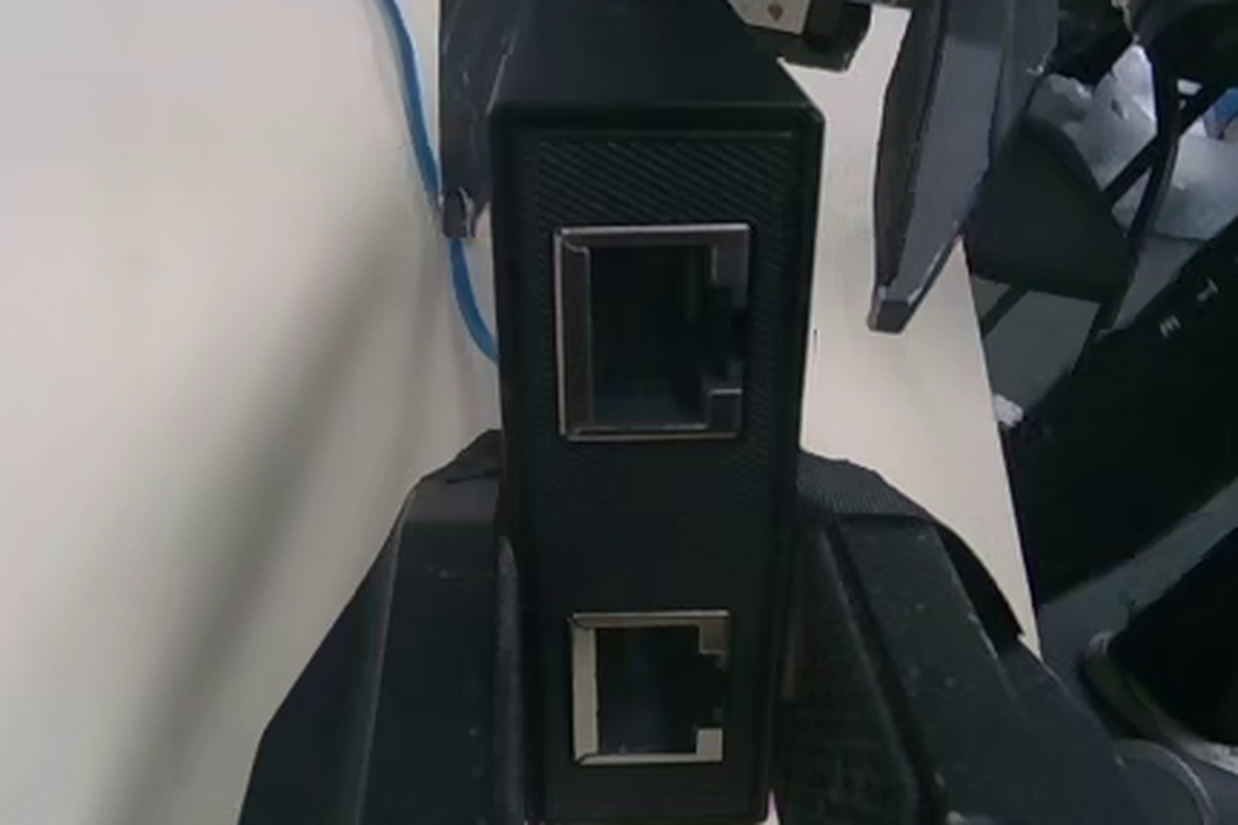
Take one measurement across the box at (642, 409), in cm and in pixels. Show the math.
Physical size ≈ 2.0 cm
Edges: (502, 409), (800, 409)
Apparent size = 800 - 502 = 298 px
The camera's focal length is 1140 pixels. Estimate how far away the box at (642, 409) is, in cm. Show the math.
Distance = focal length · physical size / apparent size = 1140 · 2.0 / 298 = 7.7 cm
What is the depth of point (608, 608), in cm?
8.0
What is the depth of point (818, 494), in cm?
8.3
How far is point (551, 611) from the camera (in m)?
0.08
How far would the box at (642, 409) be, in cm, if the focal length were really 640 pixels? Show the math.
Distance = focal length · physical size / apparent size = 640 · 2.0 / 298 = 4.3 cm
